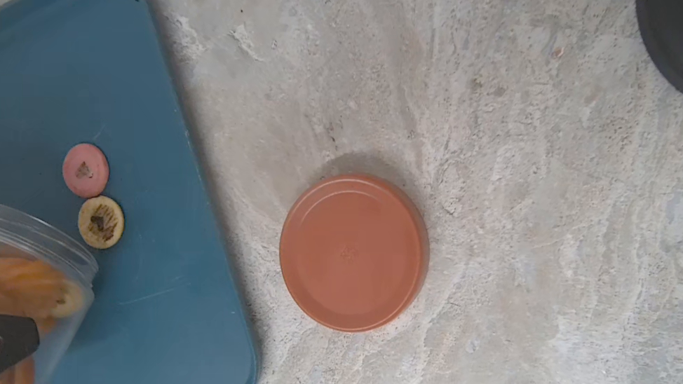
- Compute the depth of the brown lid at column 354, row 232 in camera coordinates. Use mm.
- About 261 mm
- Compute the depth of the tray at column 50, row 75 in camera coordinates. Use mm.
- About 302 mm
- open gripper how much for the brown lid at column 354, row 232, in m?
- About 0.083 m
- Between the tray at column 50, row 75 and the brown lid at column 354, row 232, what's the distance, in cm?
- About 22.3 cm
